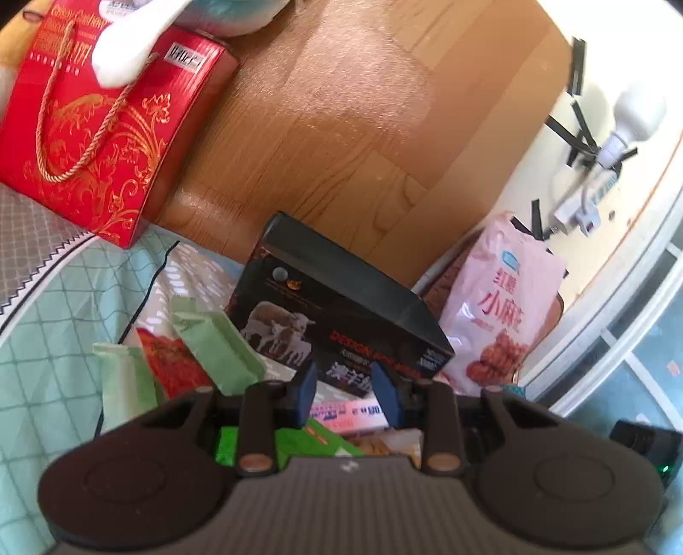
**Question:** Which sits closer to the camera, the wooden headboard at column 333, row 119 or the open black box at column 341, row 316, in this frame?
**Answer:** The open black box

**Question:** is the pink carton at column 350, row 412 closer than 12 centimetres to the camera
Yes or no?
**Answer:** No

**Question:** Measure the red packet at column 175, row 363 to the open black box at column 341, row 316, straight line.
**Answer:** ~13.2 centimetres

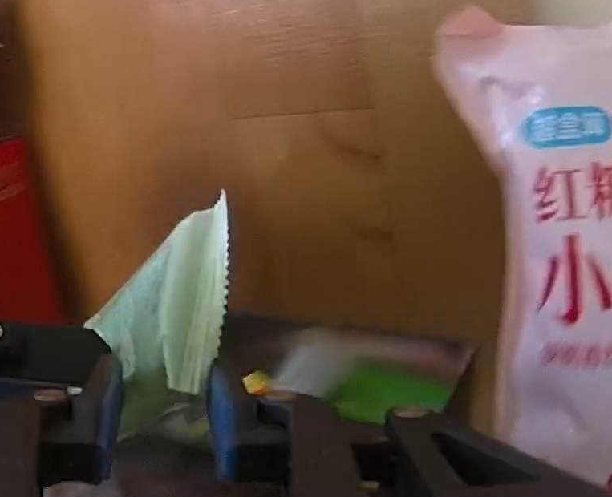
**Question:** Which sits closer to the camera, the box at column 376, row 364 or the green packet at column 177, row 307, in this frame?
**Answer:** The green packet

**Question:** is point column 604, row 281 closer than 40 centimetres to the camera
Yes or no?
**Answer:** Yes

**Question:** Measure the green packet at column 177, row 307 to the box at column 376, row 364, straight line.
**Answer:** ~16.9 centimetres

